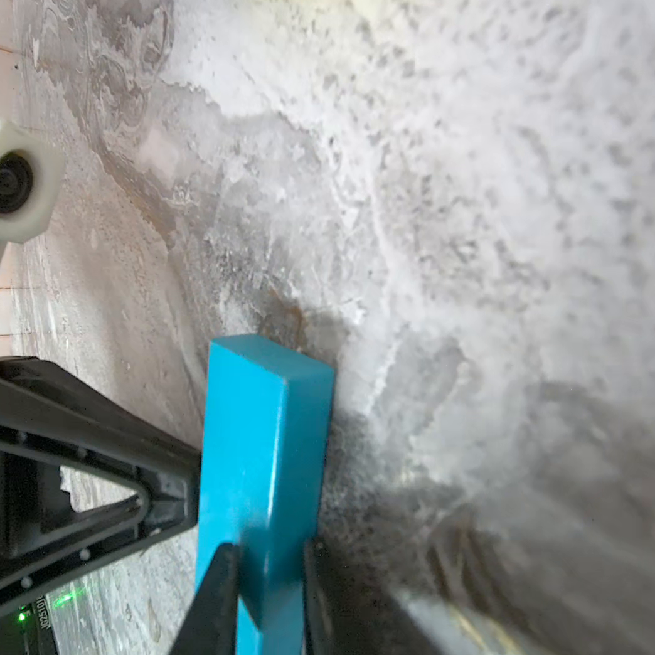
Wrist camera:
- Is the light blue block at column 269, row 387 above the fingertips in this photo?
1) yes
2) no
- 1) yes
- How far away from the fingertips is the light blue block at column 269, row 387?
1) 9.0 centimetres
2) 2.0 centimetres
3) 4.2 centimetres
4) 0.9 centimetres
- 3) 4.2 centimetres
